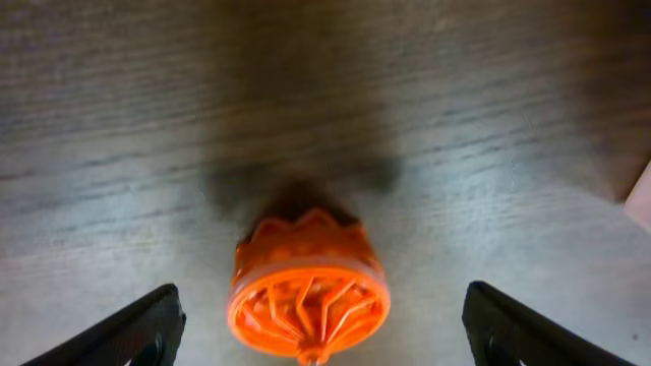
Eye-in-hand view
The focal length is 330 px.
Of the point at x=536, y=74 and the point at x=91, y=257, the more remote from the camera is the point at x=91, y=257.
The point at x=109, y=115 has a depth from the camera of 8.4 centimetres.
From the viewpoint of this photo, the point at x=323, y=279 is 9.3 centimetres away.
